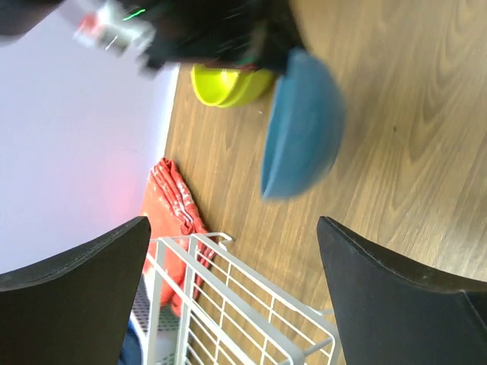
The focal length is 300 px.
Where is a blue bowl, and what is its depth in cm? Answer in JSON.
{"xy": [307, 125], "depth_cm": 18.7}
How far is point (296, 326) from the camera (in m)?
0.361
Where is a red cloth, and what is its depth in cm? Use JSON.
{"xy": [170, 208], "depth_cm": 53.9}
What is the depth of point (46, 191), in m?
0.595
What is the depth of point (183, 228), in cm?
48.9
